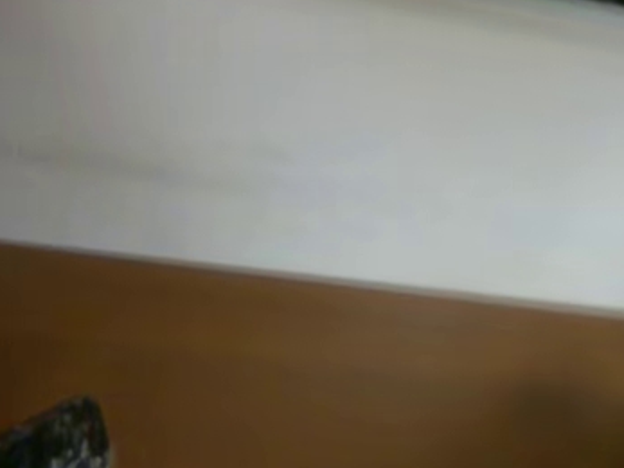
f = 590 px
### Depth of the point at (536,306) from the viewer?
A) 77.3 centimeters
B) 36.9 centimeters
A

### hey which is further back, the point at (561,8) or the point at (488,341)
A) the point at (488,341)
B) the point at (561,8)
A

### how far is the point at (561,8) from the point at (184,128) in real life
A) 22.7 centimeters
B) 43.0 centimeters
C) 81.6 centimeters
B

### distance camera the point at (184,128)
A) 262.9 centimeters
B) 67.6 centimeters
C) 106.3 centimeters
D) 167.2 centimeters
B

